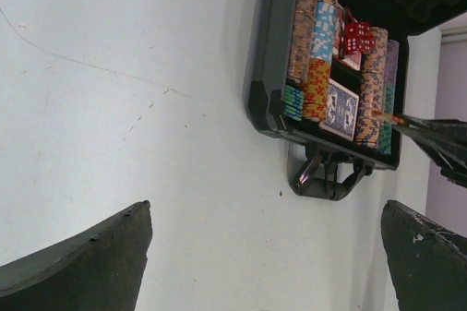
the blue-backed card deck at (342, 100) ahead of fingertips along the approach axis (metres)	0.315
the blue-backed card deck at (342, 100) left-right offset from the gripper axis (metres; count left as positive)	-0.100
